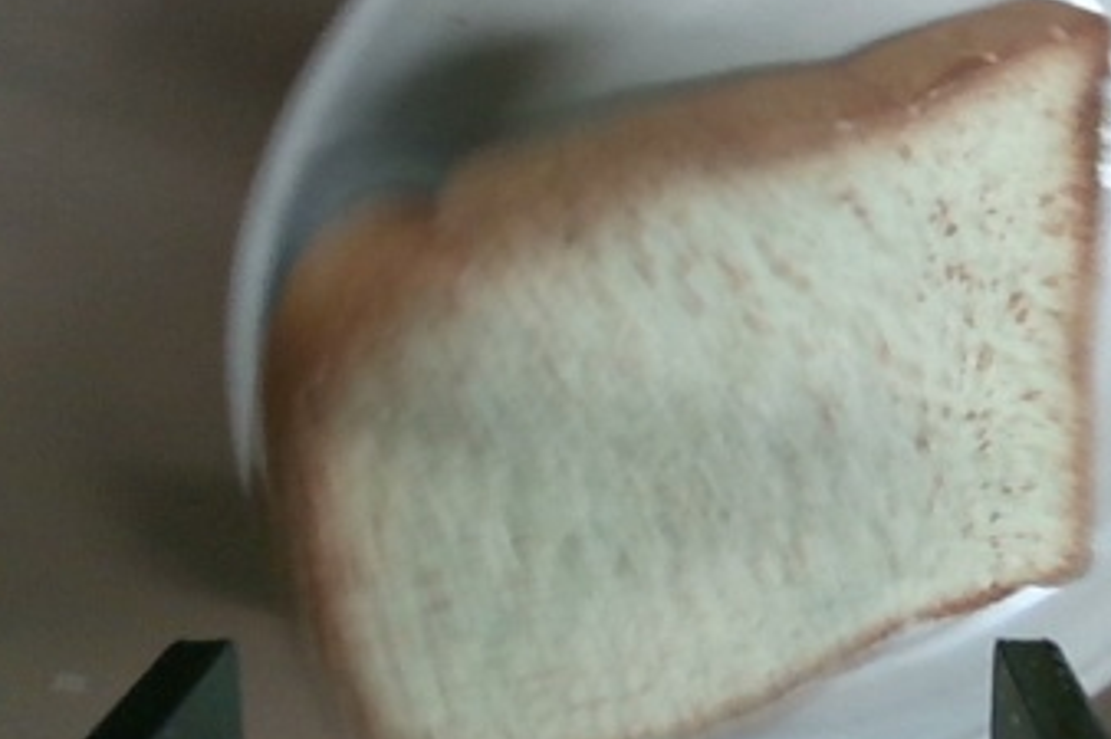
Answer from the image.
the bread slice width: 13.4cm.
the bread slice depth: 19.0cm.
